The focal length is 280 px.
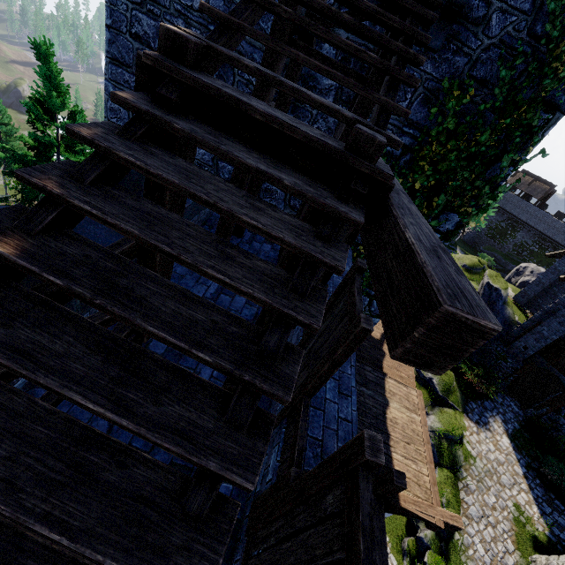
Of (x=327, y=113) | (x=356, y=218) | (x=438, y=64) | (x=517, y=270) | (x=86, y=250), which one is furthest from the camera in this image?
(x=517, y=270)

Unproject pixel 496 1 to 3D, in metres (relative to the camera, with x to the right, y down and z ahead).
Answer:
(3.63, -4.76, 4.79)

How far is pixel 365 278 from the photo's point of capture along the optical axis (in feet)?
26.5

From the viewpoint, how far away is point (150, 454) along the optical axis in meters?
3.46

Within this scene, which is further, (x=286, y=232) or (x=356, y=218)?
(x=356, y=218)

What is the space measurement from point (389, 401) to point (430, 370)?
30.8 feet

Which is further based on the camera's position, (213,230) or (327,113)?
(213,230)

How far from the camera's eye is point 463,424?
15.2 meters

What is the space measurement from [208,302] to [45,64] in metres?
17.0

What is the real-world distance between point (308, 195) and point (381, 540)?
26.6 ft

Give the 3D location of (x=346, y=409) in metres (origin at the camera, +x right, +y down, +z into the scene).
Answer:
(0.86, 1.70, 3.80)

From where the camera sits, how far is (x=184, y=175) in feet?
5.64

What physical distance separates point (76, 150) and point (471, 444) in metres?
24.7

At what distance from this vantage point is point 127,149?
1675 millimetres

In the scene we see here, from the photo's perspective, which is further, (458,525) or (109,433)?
(458,525)

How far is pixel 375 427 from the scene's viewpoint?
8523mm

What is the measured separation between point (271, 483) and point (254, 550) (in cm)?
52

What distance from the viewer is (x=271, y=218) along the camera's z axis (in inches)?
68.4

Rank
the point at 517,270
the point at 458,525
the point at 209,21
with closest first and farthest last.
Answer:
the point at 209,21, the point at 458,525, the point at 517,270

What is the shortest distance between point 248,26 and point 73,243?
2018 millimetres

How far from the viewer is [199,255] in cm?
154

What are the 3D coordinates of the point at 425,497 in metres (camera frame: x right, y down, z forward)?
(3.80, 5.72, 7.52)

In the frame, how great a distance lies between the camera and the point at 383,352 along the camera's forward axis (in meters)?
11.4
